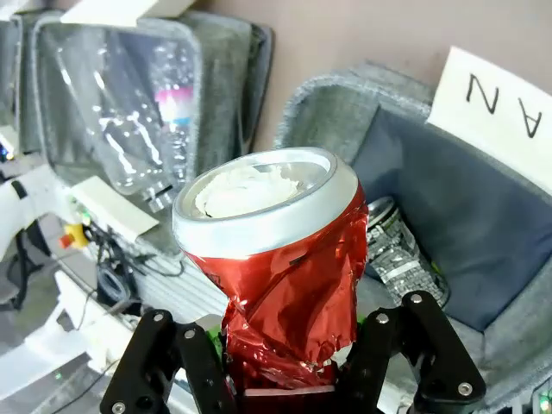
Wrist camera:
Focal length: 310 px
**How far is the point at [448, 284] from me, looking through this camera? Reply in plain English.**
It's 24.6 cm away.

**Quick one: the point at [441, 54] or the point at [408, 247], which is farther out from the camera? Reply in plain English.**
The point at [408, 247] is the more distant one.

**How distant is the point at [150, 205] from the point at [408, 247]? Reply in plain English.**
Looks like 28.2 cm.

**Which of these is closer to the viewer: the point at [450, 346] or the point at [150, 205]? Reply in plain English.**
Closer: the point at [450, 346]

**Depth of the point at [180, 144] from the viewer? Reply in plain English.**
Its depth is about 29.0 cm.

